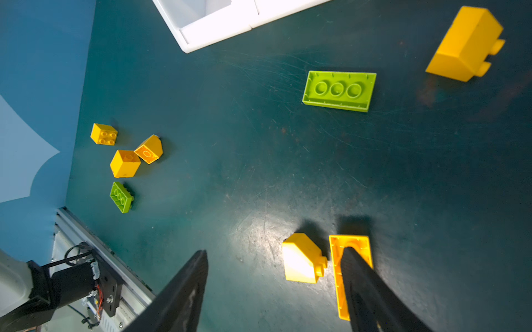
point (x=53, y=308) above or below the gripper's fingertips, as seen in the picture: below
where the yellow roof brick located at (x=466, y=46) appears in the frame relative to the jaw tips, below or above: above
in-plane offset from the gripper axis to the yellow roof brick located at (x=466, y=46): 5.3 inches right, then 3.8 inches up
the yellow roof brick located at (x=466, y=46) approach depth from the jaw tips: 3.4 inches
